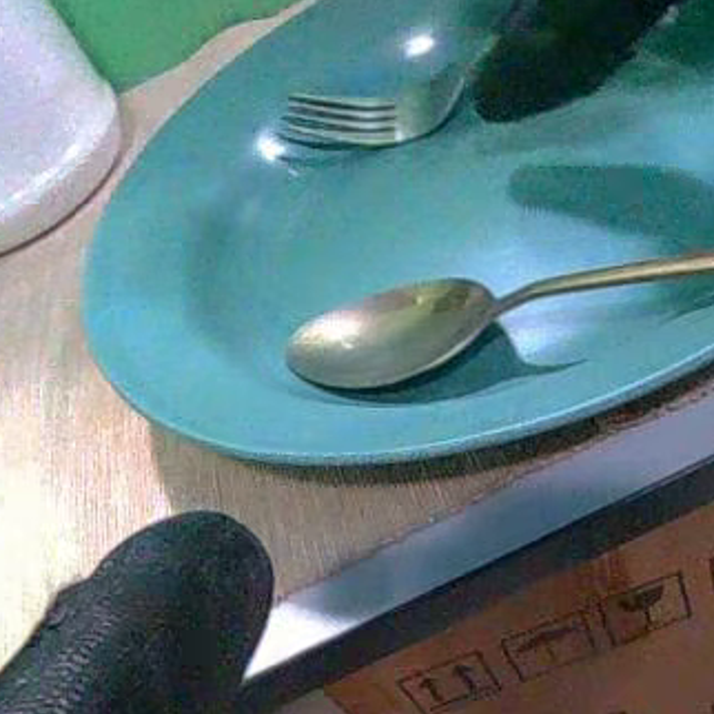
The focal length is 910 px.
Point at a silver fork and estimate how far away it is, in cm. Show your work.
Pixel: (315, 120)
Endpoints: (277, 131), (461, 98)
Size in pixels = √((461 − 277)² + (131 − 98)²) = 187 px
Real size ≈ 6.2 cm
Depth = focal length × real size ÷ size in pixels = 910 × 6.2 ÷ 187 = 30.2 cm
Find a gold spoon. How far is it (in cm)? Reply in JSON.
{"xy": [400, 333], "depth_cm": 22.3}
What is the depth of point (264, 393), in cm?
22.1
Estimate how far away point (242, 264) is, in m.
0.271
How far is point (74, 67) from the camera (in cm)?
35.2
